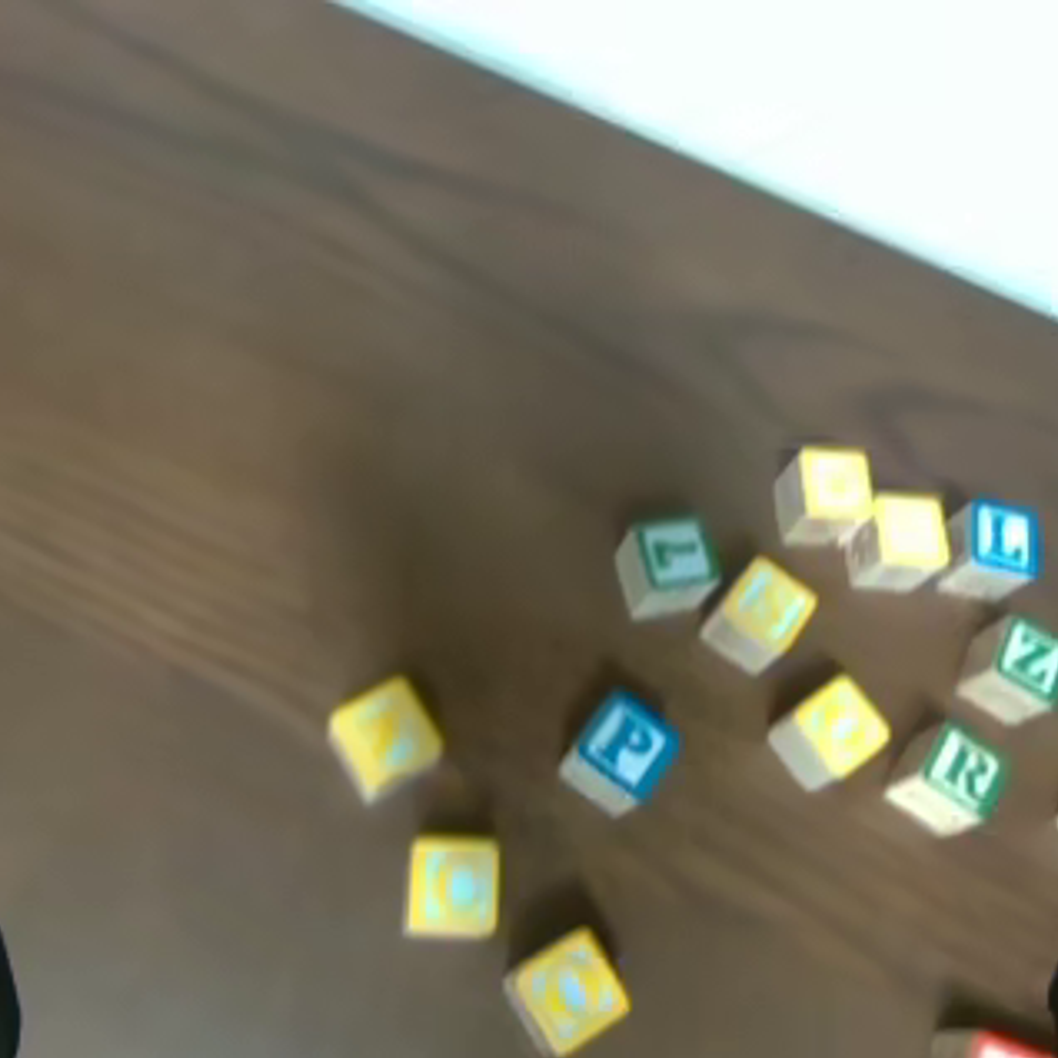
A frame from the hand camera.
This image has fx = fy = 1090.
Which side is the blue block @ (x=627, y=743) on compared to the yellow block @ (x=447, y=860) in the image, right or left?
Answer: right
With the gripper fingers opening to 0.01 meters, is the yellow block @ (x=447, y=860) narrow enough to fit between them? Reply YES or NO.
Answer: NO
